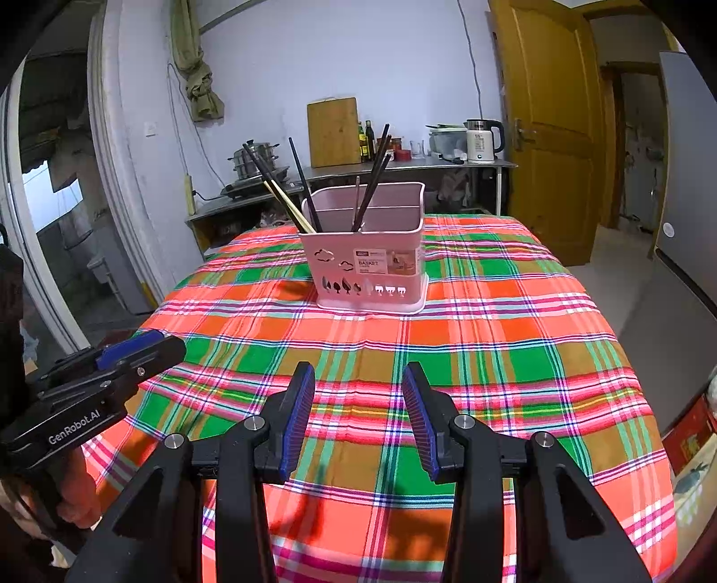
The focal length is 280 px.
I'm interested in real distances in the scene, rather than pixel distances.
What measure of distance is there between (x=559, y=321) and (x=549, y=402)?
120 millimetres

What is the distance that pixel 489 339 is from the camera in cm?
27.7

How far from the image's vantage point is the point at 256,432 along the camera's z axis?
0.07 m

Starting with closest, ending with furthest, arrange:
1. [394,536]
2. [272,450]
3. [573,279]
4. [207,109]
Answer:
[272,450]
[394,536]
[573,279]
[207,109]

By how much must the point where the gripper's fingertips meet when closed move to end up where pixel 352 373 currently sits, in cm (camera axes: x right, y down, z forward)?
(-0.5, 3.7, 14.6)

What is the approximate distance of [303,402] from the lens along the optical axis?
0.314 feet

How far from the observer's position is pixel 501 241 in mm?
439

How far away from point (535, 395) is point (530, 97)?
65.04 inches

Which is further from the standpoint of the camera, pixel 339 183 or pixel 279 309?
pixel 339 183

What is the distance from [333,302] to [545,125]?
1.65 meters

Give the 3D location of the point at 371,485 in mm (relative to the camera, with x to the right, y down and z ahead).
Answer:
(11, 140, 176)

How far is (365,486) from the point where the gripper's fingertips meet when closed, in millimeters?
115

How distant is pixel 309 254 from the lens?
13.26 inches

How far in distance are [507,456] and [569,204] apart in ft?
6.44

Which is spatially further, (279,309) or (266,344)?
(279,309)

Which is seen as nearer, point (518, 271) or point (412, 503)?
point (412, 503)

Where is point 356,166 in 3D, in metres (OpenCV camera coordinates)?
(0.003, -0.770, 1.445)

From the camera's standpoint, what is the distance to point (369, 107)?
140.9 centimetres

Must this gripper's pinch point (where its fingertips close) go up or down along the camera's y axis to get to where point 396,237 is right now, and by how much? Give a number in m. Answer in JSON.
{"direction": "up", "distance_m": 0.104}

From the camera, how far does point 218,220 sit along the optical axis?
1.52 m

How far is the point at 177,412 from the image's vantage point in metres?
0.25

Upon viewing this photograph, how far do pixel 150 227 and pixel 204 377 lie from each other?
49.99 inches

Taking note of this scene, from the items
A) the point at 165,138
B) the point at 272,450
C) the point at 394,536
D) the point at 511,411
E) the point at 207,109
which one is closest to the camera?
the point at 272,450

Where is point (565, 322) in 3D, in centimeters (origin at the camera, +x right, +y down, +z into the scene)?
(25.3, 2.6, 26.3)

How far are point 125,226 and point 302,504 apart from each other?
153.2 cm

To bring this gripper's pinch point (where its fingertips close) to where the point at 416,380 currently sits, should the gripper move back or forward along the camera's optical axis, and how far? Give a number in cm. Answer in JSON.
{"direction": "back", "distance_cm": 2.4}

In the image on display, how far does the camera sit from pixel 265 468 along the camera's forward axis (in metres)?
0.06
